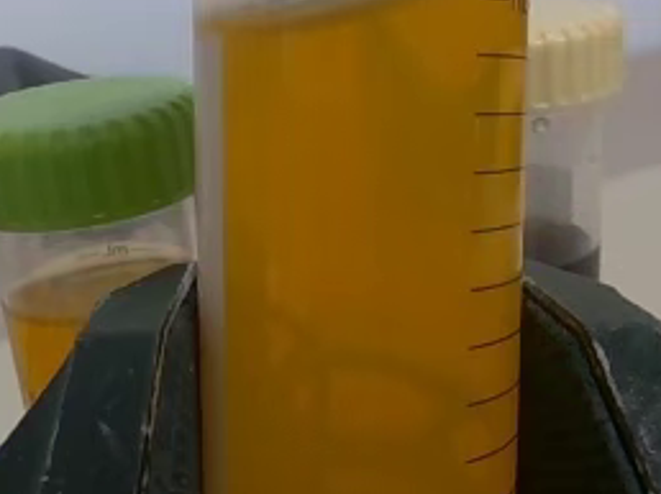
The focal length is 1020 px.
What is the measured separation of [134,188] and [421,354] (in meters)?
0.05

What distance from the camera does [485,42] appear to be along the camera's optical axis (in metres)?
0.08

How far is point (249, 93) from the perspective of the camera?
80 mm

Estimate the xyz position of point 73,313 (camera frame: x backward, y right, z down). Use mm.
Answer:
(-125, -32, 8)

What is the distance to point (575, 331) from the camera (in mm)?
85

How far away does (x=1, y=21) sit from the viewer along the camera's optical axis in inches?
20.38

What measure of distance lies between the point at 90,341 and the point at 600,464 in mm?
41

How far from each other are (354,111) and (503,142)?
0.54 inches

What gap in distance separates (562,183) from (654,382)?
0.09 metres

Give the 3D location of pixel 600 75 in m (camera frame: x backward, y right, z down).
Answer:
(-0.151, 0.040, -0.025)

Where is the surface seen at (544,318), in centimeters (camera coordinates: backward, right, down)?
(-8.8, 1.8, 0.6)

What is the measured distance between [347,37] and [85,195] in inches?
1.97

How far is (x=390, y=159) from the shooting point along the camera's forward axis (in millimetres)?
77

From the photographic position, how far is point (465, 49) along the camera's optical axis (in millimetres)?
78

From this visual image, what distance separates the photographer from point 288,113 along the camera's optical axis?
7.8 centimetres

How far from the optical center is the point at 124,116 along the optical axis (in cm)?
11.5

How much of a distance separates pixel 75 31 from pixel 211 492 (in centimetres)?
48.4

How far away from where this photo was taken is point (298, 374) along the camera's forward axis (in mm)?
80
